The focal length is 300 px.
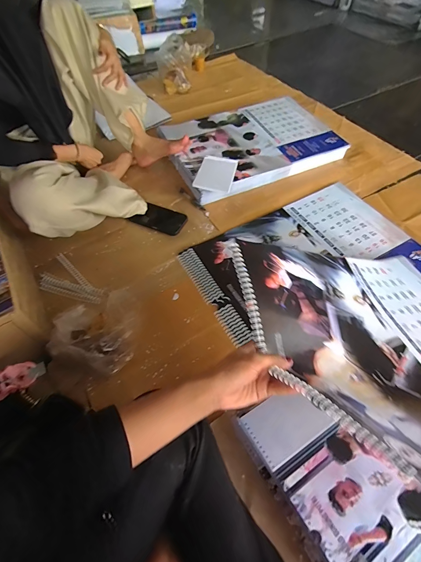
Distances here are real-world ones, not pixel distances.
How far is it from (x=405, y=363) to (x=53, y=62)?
42.12 inches

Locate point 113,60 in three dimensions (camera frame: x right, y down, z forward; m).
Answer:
(-0.262, -0.595, 0.799)

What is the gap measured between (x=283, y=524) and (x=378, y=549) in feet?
0.440

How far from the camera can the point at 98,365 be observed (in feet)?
1.854

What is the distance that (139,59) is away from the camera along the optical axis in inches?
62.29

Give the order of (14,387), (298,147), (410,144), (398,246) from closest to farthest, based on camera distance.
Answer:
(14,387) < (398,246) < (298,147) < (410,144)

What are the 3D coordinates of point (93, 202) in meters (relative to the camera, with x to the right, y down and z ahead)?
(-0.274, -0.183, 0.693)

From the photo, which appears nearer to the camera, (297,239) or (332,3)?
(297,239)

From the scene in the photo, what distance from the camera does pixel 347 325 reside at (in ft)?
1.661

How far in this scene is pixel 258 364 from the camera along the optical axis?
36.6 centimetres

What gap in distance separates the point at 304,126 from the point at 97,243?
0.802 meters

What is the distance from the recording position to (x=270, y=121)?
41.29 inches

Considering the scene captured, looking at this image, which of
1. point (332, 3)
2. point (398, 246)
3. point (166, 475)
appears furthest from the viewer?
point (332, 3)

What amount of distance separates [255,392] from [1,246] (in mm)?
563

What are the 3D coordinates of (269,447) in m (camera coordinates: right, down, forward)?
(0.099, 0.281, 0.500)

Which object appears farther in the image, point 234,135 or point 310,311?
point 234,135

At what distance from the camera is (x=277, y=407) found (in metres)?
0.530

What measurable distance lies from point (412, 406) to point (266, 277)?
0.268 metres

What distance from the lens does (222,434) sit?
21.30 inches

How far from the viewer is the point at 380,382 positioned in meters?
0.443

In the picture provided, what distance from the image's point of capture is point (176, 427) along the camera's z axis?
36.5cm

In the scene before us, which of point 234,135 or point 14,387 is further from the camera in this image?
point 234,135

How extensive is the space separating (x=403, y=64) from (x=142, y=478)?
7.147ft
